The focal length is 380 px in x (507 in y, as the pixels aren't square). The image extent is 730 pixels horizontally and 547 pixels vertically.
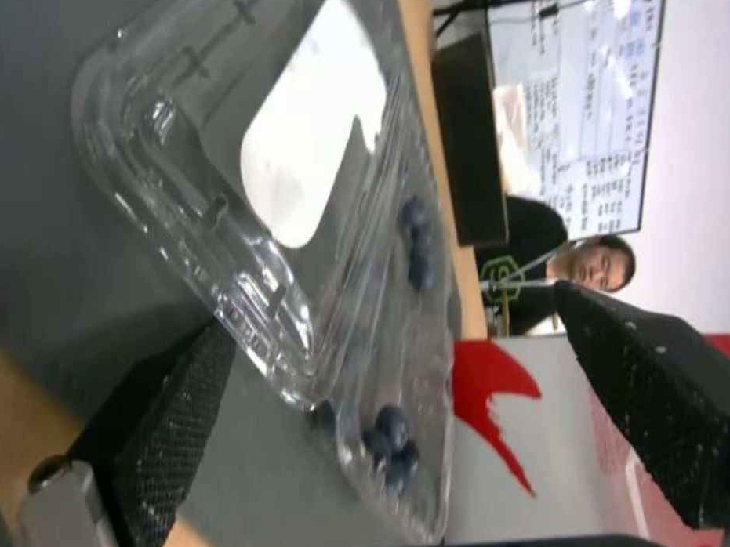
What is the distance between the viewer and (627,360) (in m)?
0.09

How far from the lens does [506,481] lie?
1.138 ft

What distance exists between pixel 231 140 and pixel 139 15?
1.52 inches

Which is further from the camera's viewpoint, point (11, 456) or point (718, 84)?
point (718, 84)

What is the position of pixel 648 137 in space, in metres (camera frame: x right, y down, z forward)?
(1.732, -0.625, 2.331)

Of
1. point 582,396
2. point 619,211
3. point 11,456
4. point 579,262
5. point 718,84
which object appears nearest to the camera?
point 11,456

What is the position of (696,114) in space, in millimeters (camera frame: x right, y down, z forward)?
(1939, -697, 2228)

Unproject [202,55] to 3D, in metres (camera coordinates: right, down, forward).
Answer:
(-0.054, -0.054, 0.125)

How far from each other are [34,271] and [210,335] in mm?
39

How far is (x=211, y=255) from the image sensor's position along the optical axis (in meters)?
0.12

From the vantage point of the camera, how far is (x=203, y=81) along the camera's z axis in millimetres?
124

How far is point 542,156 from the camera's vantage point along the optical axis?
253.3 cm

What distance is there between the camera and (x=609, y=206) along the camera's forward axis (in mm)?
2607

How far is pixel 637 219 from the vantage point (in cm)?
260.3

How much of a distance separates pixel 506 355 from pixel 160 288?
1.239ft

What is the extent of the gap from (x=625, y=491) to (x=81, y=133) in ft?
1.27

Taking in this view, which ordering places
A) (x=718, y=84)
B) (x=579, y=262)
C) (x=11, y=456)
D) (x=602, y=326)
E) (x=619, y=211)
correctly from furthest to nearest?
(x=619, y=211) → (x=718, y=84) → (x=579, y=262) → (x=602, y=326) → (x=11, y=456)

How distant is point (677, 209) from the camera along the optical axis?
250.3cm

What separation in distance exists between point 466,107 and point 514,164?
4.60 inches

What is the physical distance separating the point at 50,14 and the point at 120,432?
71 mm

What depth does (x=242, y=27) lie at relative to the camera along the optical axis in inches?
5.72

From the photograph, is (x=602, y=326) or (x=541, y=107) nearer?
(x=602, y=326)

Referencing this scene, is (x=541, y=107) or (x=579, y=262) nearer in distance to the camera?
(x=579, y=262)
